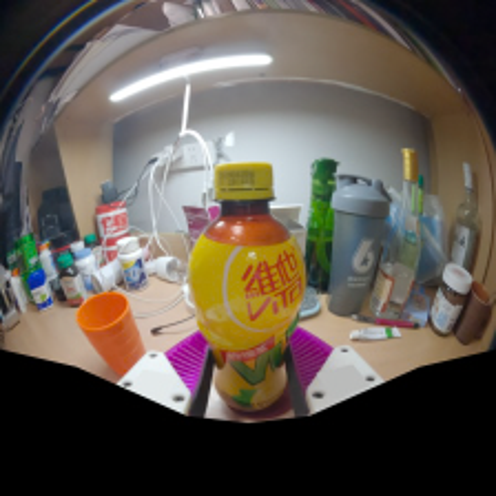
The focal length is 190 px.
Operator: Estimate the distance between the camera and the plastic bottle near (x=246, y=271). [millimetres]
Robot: 77 millimeters
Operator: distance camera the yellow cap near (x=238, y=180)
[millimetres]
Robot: 79 millimeters
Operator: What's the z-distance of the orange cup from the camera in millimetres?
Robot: 147 millimeters
